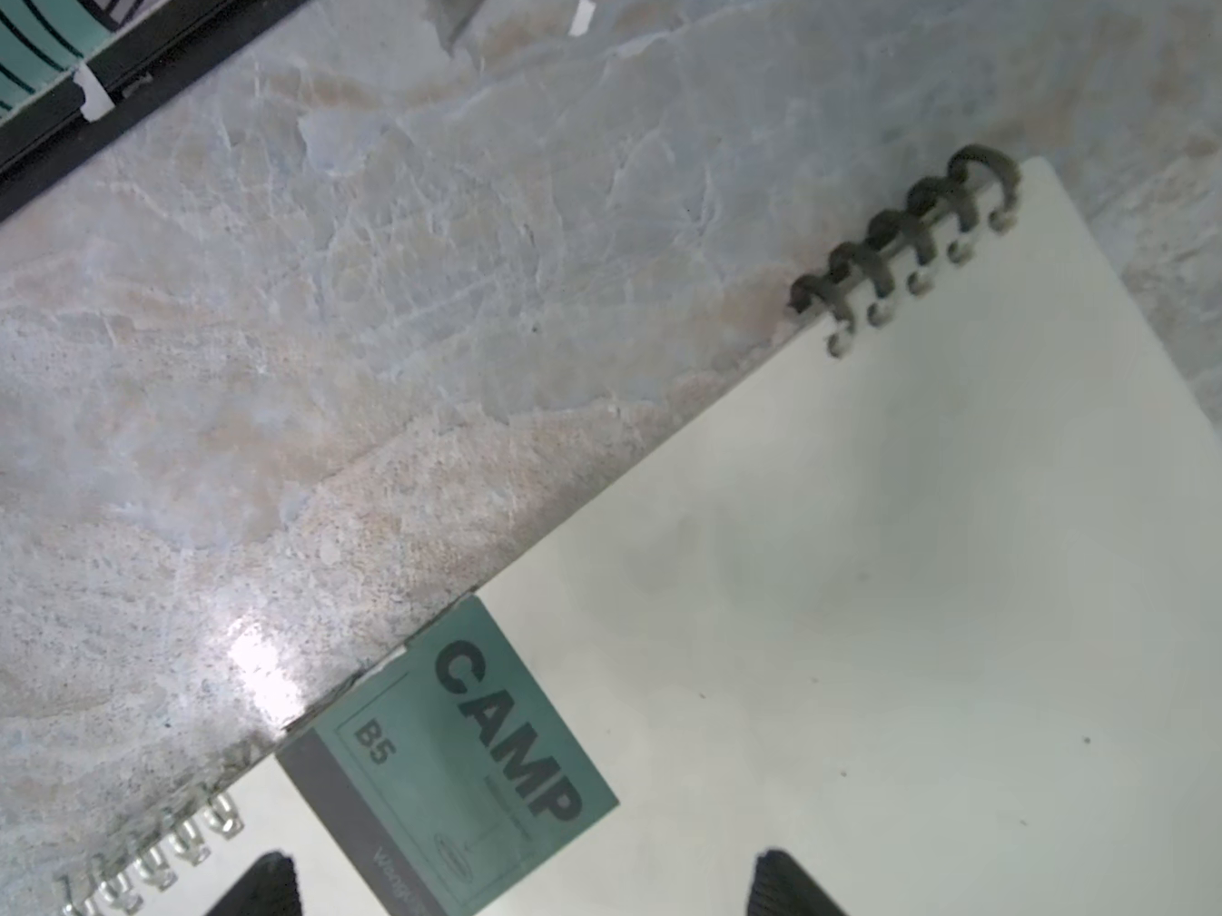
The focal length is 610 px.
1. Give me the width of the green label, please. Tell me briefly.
From the image, the width of the green label is estimated at 0.061 m.
